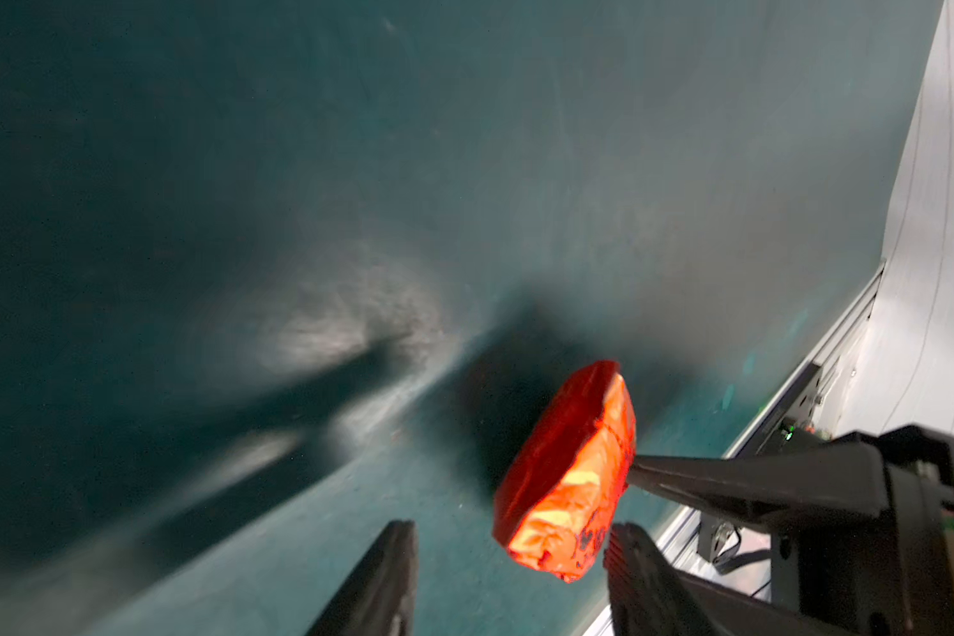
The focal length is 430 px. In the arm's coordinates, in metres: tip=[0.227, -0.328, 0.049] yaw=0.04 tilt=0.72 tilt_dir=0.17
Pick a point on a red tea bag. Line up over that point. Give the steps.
Red tea bag: pixel (562, 489)
Going straight down, the gripper lands at: (426, 455)
Offset right in the picture ≈ 0.025 m
Offset up in the picture ≈ -0.006 m
Picture right, in the arm's axes = (cos(yaw), sin(yaw)) = (cos(0.04), sin(0.04)) = (0.999, 0.040)
Picture up, in the arm's axes = (-sin(yaw), cos(yaw)) = (-0.040, 0.999)
Move = offset right × picture right + offset up × picture up = 0.025 × (0.999, 0.040) + (-0.006) × (-0.040, 0.999) = (0.025, -0.005) m
New position = tip + move = (0.227, -0.328) + (0.025, -0.005) = (0.252, -0.333) m
Distance to move = √(0.025² + (-0.005)²) = 0.025 m
Lined up before the move (within 0.02 m)? 0.025 ≥ 0.02, so no
